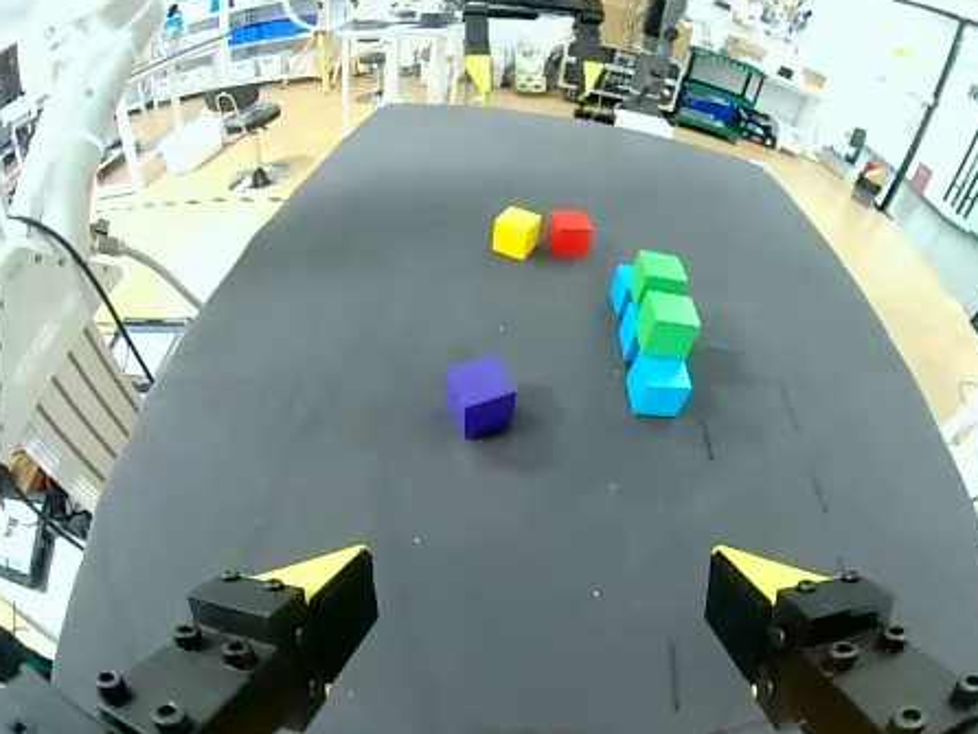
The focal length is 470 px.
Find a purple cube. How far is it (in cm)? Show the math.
Position in the image: (483, 391)
Opposite edges: (472, 363), (490, 433)
Size in the image = sqrt((490 - 472)^2 + (433 - 363)^2) = 72 px
Physical size: about 4.0 cm
Depth = focal length * physical size / size in the image = 470 * 4.0 / 72 = 26.1 cm
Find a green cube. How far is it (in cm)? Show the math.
Position in the image: (667, 320)
Opposite edges: (669, 294), (669, 356)
Size in the image = 356 - 294 = 62 px
Physical size: about 3.8 cm
Depth = focal length * physical size / size in the image = 470 * 3.8 / 62 = 28.8 cm
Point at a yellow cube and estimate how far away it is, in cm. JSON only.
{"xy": [516, 226], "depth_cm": 36.0}
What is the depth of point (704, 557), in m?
0.24
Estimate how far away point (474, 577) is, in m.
0.21
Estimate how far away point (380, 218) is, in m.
0.39
